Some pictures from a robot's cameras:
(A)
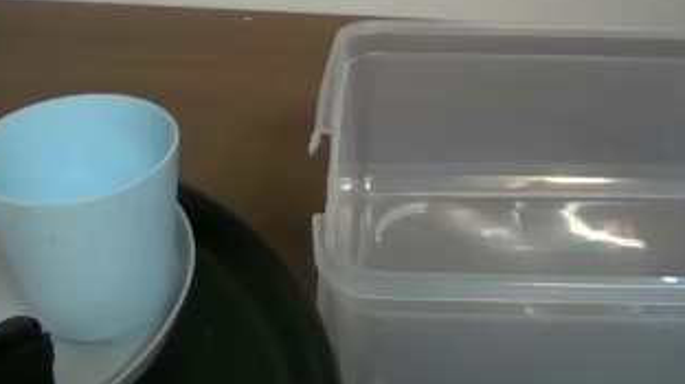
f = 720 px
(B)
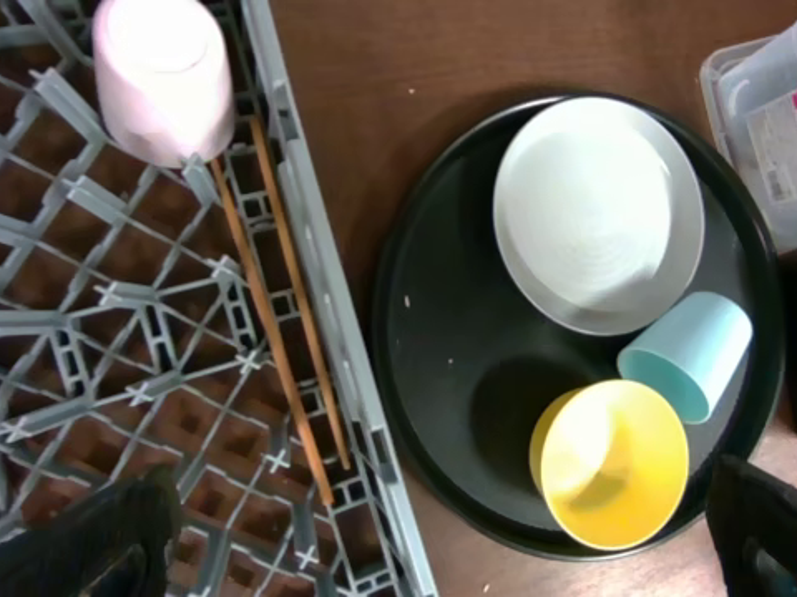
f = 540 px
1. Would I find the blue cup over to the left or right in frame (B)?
right
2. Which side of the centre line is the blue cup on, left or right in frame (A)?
left
